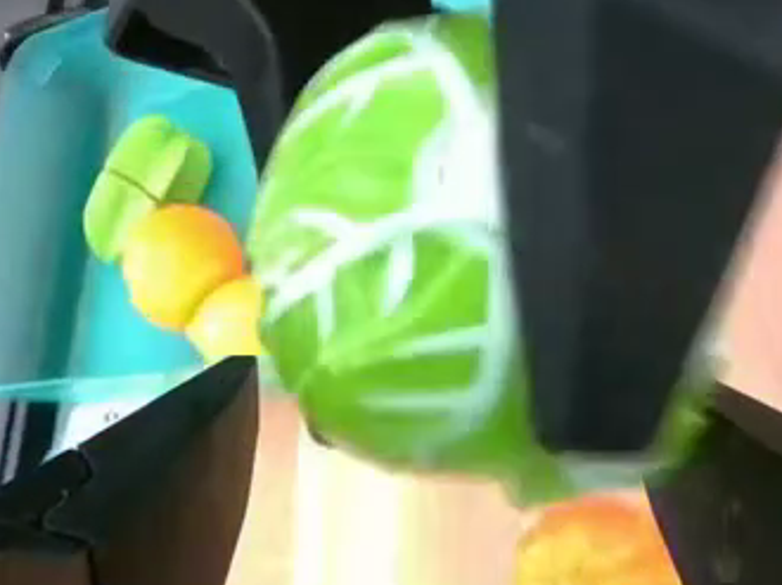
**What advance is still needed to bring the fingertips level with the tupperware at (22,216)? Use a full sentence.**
Projected onto the approach axis, the distance from the fingertips to the tupperware at (22,216) comes to 265 mm.

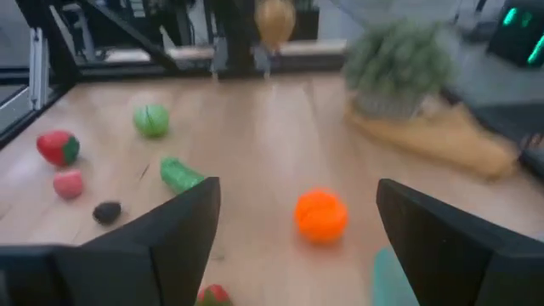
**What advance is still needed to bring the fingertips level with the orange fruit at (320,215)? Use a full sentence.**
Projected onto the approach axis, the distance from the fingertips to the orange fruit at (320,215) comes to 125 mm.

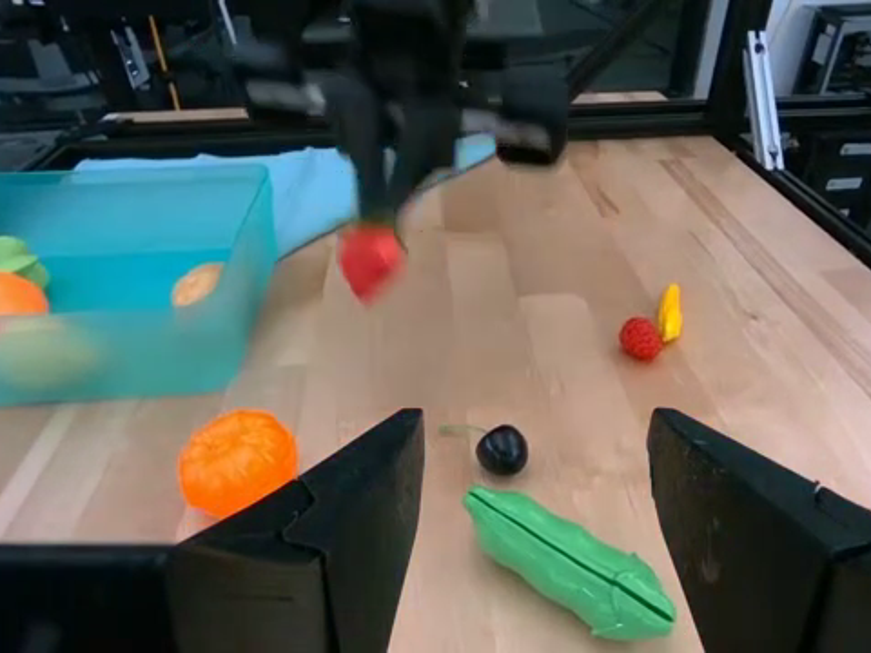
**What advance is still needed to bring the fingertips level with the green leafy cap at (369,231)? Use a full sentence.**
Projected onto the approach axis, the distance from the fingertips to the green leafy cap at (369,231) comes to 197 mm.

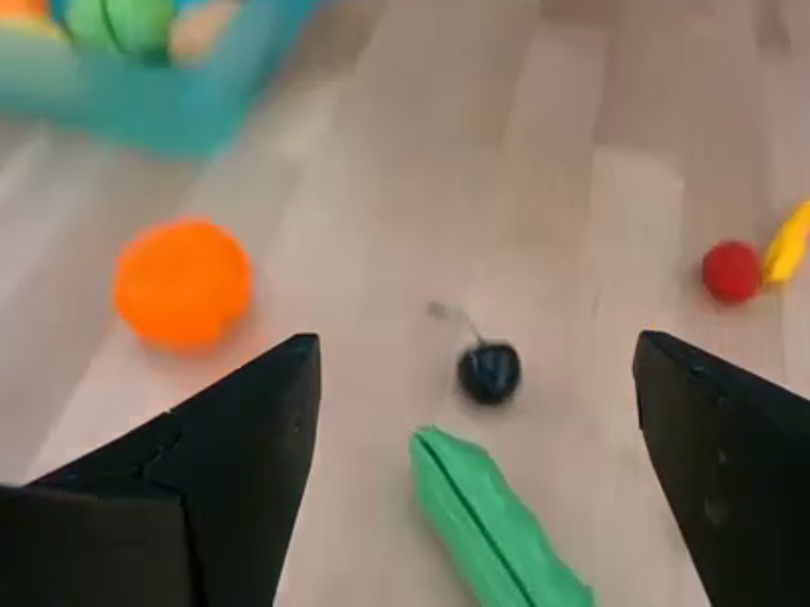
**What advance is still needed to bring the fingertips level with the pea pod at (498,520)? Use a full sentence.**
Projected onto the approach axis, the distance from the fingertips to the pea pod at (498,520) comes to 67 mm.

